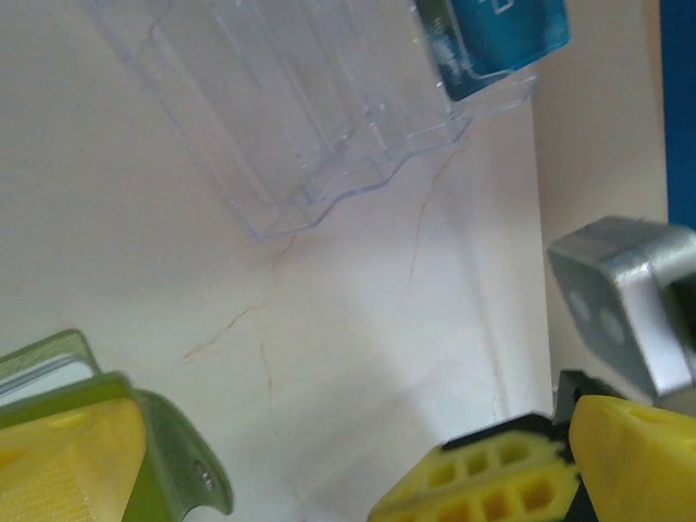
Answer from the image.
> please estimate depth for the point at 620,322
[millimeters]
About 106 millimeters from the camera.
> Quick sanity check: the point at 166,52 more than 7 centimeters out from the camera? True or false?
True.
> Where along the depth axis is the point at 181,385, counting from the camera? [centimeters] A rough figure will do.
I'd say 15 centimeters.
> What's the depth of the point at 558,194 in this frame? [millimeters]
585 millimeters or so.
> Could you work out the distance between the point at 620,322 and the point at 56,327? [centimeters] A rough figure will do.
Around 16 centimeters, point to point.
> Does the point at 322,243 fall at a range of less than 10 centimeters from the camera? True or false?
False.
